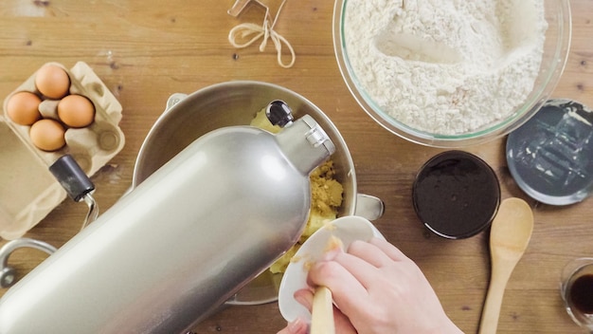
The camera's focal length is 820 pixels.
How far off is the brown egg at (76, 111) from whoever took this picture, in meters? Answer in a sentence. Looking through the camera, the brown egg at (76, 111) is about 0.938 m away.
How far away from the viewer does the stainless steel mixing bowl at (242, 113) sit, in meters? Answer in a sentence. The range from the camera to the stainless steel mixing bowl at (242, 113) is 0.928 m.
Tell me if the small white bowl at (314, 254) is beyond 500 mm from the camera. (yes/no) yes
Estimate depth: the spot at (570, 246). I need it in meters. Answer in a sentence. In this image, the depth of the spot at (570, 246) is roughly 0.977 m.
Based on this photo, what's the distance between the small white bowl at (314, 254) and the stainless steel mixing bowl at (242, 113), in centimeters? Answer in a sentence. The stainless steel mixing bowl at (242, 113) lies at a distance from the small white bowl at (314, 254) of about 18.1 cm.
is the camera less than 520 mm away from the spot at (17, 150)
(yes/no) no
